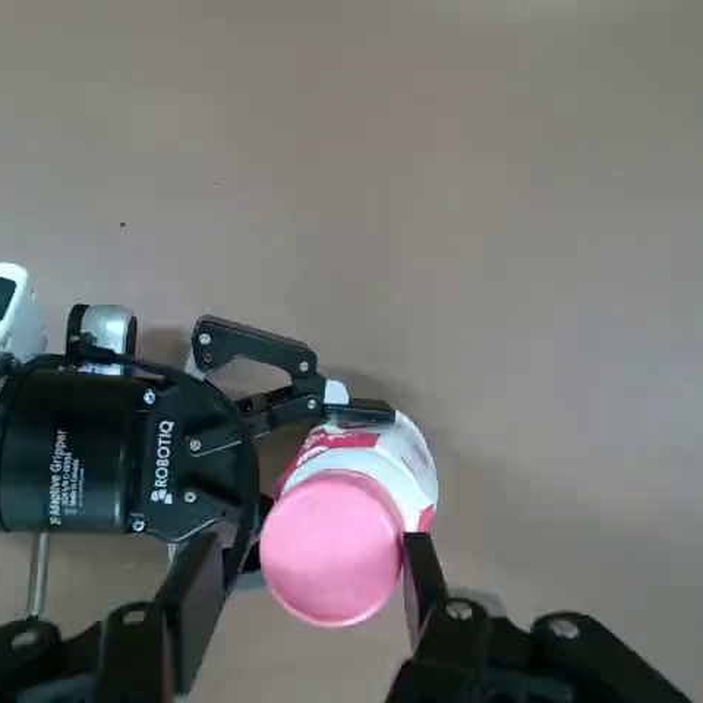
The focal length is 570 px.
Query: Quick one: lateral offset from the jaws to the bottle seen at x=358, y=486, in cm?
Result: 1.2 cm right.
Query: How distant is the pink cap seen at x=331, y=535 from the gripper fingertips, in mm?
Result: 7 mm.
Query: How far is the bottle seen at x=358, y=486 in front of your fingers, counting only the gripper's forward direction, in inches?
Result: 0.4 in.
